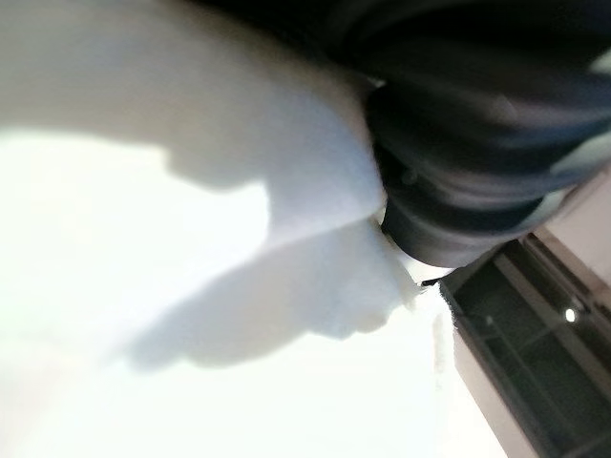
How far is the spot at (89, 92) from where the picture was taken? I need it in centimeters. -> Looks like 9.5 centimeters.
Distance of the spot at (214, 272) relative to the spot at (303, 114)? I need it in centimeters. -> They're about 4.4 centimeters apart.
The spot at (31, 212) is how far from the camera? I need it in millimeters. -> 65 millimeters, roughly.
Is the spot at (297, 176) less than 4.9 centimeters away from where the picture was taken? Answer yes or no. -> No
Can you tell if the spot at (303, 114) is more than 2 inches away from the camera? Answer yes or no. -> Yes
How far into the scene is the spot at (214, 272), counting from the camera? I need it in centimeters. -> Its depth is about 6.6 centimeters.
